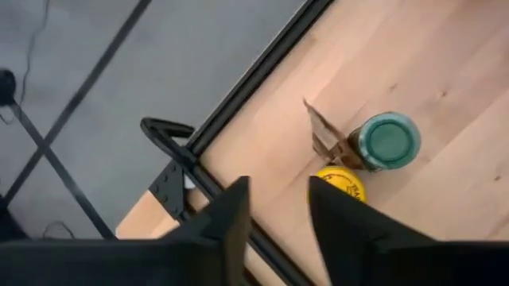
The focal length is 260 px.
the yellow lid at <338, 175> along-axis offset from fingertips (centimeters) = 8.9
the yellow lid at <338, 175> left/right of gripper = right
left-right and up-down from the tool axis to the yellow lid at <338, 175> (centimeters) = 5.5 right; 3.7 down
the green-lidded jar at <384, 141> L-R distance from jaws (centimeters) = 8.8 right
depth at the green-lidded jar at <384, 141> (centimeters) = 19.8
